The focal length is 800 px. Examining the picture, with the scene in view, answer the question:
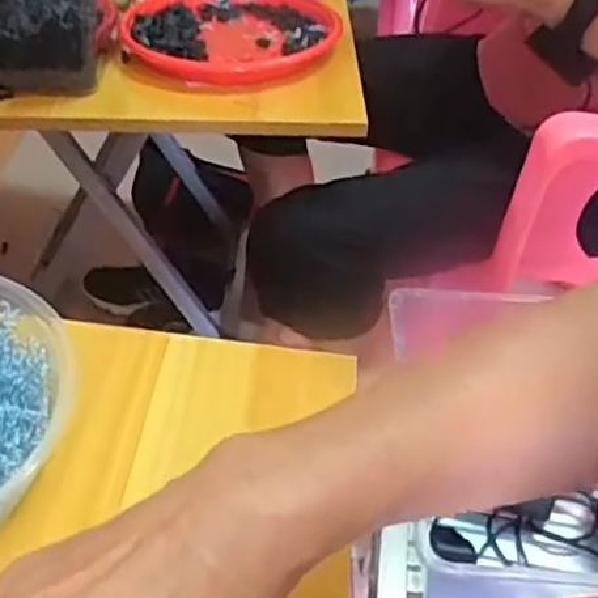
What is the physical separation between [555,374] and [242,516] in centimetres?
15.3

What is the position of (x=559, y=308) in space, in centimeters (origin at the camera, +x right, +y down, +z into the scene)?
(11.1, 0.3, 35.7)

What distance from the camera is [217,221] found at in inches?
53.08

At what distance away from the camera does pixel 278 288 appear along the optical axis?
83.8 cm

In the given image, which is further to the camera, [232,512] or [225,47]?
[225,47]

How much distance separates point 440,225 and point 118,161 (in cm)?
68.4

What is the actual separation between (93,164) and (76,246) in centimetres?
38.3

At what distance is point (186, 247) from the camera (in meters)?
1.41

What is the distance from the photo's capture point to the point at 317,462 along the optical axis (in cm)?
27.9

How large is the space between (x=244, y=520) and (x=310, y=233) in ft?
1.79

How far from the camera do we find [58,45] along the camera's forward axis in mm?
722

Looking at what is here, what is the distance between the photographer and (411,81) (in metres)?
1.05

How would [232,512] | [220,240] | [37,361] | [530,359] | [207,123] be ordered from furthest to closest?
[220,240]
[207,123]
[37,361]
[530,359]
[232,512]

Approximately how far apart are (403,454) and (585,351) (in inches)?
4.05

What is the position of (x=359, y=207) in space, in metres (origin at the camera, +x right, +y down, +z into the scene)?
(0.059, -0.092, 0.801)

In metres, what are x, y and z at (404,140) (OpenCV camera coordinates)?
(0.137, -0.207, 1.046)

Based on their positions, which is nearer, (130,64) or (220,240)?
(130,64)

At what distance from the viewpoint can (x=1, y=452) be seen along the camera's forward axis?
0.37 m

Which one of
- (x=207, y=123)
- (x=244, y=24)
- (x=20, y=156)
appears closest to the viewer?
(x=207, y=123)

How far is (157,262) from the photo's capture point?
103.5cm

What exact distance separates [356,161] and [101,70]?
1.415ft

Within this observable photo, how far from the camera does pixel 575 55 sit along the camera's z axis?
0.81 meters

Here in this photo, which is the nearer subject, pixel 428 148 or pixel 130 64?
pixel 130 64
